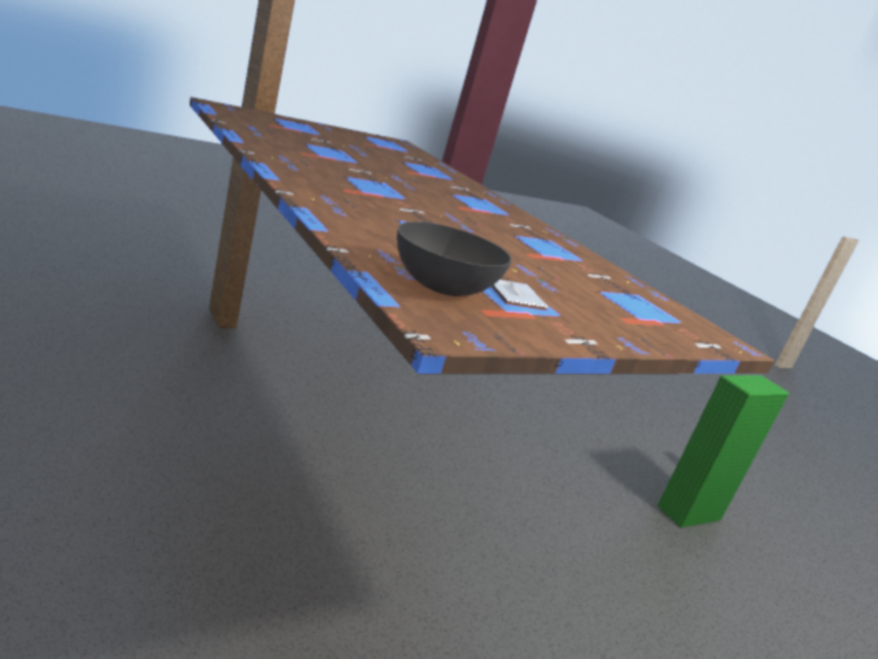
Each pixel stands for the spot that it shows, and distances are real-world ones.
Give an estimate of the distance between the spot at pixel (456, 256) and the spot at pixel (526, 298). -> 145mm
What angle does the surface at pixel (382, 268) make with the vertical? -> 90°
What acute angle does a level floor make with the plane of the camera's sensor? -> 68°
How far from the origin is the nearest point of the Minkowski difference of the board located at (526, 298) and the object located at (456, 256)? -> 31mm
